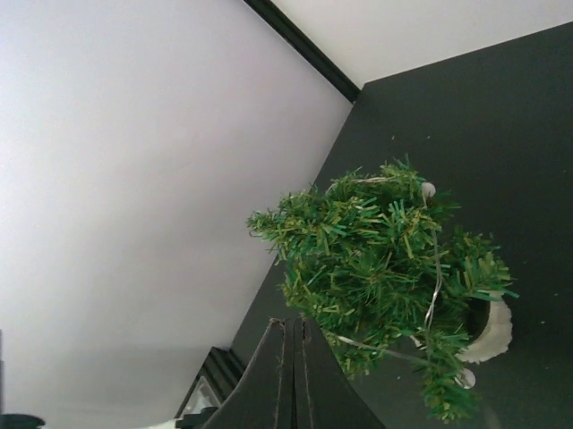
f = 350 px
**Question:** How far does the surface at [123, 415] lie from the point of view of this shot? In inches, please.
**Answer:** 28.8 in

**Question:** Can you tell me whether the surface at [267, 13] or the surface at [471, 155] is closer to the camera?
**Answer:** the surface at [471, 155]

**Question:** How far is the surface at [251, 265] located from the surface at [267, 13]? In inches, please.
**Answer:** 22.5 in

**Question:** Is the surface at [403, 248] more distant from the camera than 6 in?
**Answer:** yes

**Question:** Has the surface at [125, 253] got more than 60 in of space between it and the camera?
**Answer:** no

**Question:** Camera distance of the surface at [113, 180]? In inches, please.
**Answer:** 26.5 in

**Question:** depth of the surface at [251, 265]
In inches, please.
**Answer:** 33.1 in

